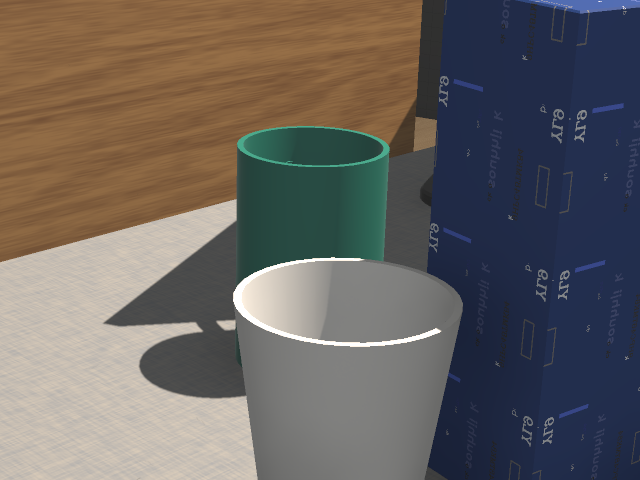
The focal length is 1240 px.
- Tell me the distance from the camera to pixel x=134, y=65.
- About 104.8 cm
- Along the viewing direction, how far away is pixel x=596, y=314?
- About 48.3 cm
- pixel x=566, y=447 further from lens than pixel x=128, y=195
True or false?
- False
- From where this photo was taken, how far away is pixel x=427, y=63?
- About 379.2 cm
- Tell me if pixel x=238, y=415 is nearer to the camera than 110 cm. True or false?
- True
- Let me know the depth of pixel x=130, y=335.
- About 66.4 cm
- What is the distance between pixel x=566, y=447 and pixel x=596, y=314, measured point to point?
- About 5.6 cm
